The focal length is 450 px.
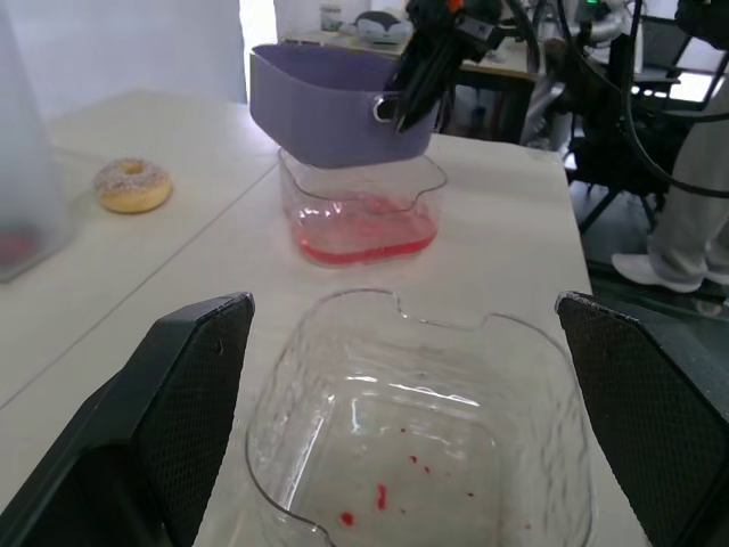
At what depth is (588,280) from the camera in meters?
0.434

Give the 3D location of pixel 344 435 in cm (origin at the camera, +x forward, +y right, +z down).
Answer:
(27.9, -1.3, 10.2)

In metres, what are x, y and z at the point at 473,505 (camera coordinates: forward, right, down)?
(0.248, 0.061, 0.130)

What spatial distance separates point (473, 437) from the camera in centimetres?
28.4

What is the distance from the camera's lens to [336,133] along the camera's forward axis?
355 mm

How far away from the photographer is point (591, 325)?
0.280 feet

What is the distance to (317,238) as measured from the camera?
0.401 m

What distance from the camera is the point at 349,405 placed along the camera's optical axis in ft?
0.977

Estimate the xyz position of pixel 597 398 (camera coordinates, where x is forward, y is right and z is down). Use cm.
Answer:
(8.5, 4.5, 2.4)

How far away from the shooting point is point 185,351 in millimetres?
67

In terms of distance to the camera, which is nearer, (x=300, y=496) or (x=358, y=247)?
(x=300, y=496)

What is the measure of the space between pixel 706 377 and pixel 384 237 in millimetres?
361

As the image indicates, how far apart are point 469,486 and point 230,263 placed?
27.9 centimetres

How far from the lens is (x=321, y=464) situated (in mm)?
263

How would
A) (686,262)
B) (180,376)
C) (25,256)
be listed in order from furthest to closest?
(686,262) → (25,256) → (180,376)

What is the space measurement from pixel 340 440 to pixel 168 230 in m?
0.296

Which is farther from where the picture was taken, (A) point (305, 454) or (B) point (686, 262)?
(B) point (686, 262)

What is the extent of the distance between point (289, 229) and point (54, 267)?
21.7 cm

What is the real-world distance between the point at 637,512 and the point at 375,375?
252 mm

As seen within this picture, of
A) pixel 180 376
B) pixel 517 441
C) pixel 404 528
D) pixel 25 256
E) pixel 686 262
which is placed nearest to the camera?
pixel 180 376

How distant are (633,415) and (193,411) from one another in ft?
0.235

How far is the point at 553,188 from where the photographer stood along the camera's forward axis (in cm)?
59.5
